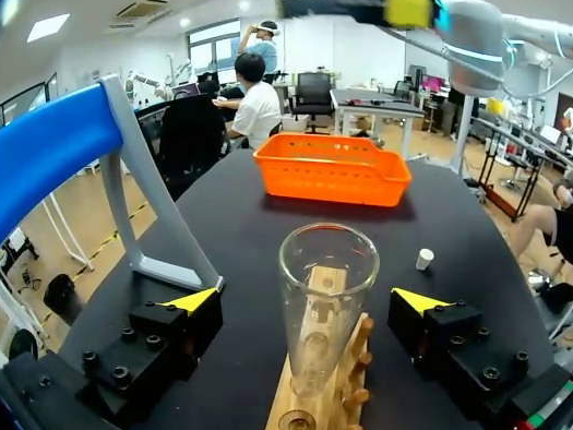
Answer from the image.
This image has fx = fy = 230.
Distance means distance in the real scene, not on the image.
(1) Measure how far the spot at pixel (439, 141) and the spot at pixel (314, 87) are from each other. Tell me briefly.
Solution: Approximately 2.37 m.
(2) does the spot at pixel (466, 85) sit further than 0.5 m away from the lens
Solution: Nope
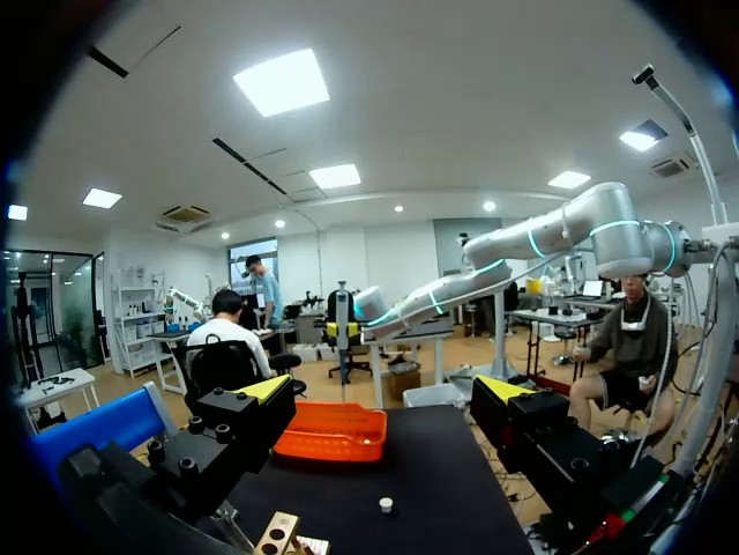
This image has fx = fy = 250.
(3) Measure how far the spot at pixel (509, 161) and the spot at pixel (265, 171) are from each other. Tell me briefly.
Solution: Approximately 3.16 m.
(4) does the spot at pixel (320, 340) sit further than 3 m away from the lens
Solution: Yep
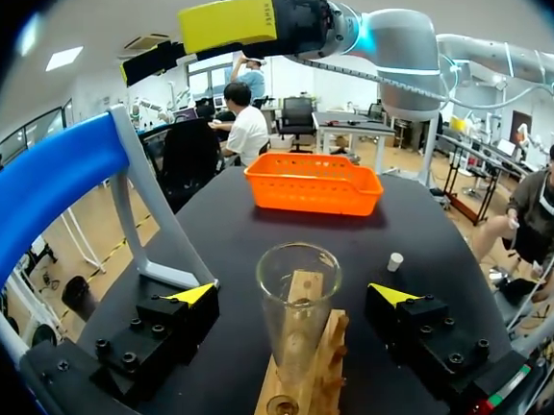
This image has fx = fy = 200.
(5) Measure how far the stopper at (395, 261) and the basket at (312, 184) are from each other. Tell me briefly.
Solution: Approximately 0.21 m.
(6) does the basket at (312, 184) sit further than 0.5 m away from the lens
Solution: Nope
